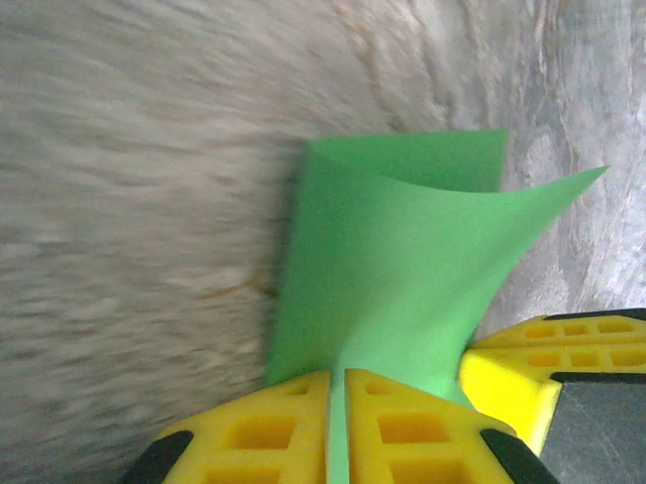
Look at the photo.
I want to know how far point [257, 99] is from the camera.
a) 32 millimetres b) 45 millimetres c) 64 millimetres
c)

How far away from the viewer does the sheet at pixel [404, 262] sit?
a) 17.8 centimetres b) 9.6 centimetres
b)

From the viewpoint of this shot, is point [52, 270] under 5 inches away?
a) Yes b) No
a)

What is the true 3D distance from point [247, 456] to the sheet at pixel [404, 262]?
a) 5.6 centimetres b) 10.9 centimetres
a)

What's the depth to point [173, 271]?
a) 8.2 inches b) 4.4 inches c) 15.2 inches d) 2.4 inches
d)

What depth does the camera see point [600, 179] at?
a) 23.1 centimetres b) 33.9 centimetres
a)

